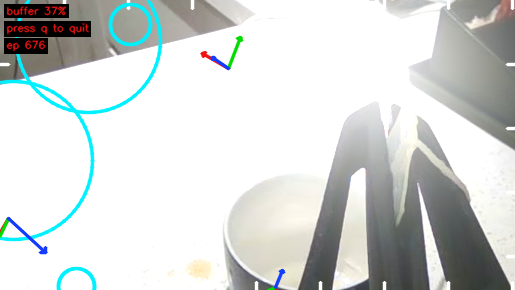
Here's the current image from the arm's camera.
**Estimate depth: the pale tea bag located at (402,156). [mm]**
104 mm

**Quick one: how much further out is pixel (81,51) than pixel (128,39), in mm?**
452 mm

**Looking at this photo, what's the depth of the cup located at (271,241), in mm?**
344 mm

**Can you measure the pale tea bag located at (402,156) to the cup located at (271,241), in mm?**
247 mm

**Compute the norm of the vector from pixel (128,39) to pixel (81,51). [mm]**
511 mm

